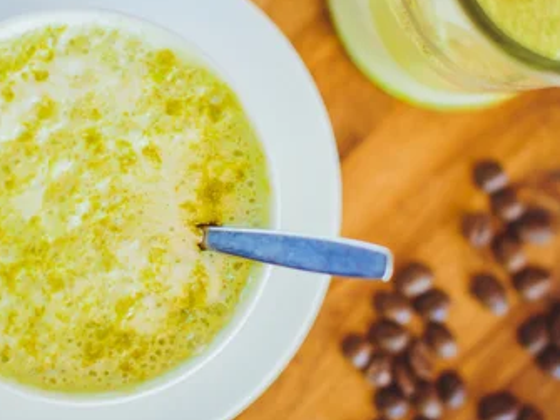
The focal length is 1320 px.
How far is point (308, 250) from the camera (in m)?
0.377
